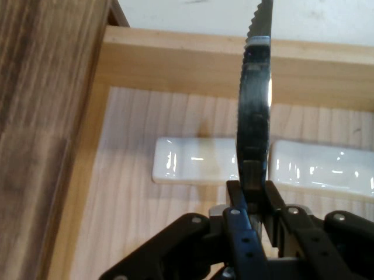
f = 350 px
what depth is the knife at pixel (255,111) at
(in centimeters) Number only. 15.6
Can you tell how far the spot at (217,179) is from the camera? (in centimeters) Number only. 31.7
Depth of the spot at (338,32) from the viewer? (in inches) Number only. 14.7
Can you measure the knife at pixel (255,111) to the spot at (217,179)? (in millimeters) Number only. 169
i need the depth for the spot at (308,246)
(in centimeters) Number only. 10.5
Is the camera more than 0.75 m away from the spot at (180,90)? nope
